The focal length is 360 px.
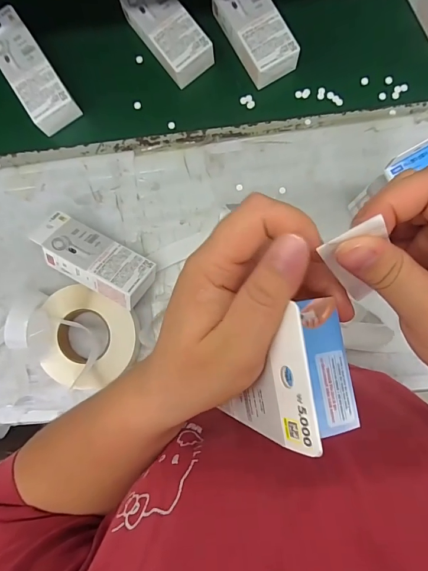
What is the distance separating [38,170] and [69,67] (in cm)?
17.6

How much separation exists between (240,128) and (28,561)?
0.58 meters

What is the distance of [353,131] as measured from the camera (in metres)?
0.57

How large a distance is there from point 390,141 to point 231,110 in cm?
25.0

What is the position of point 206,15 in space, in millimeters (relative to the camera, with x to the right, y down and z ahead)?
(-11, -416, 591)

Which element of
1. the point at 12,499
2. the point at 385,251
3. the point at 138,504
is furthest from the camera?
the point at 12,499

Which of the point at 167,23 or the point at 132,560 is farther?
the point at 167,23

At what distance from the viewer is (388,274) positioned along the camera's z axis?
15.7 cm

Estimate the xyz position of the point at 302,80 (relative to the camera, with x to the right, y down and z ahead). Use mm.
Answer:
(141, -323, 598)

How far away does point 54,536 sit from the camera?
8.37 inches

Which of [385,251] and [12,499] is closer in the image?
[385,251]

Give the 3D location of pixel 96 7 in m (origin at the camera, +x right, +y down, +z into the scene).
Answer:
(-0.183, -0.431, 0.602)

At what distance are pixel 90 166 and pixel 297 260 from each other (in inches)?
21.18

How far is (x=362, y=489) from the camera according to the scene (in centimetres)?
17.9

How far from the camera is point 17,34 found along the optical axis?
59.3cm

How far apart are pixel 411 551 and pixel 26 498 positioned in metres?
0.24

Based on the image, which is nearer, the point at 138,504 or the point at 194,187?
the point at 138,504

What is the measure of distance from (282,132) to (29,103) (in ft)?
1.29

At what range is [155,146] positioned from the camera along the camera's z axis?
0.60 m

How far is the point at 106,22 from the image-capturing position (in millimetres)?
612

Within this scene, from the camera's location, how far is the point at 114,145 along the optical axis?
2.000 ft

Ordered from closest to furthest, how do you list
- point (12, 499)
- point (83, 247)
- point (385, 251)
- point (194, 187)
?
point (385, 251) → point (12, 499) → point (83, 247) → point (194, 187)

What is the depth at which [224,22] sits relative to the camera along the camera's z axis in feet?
1.93
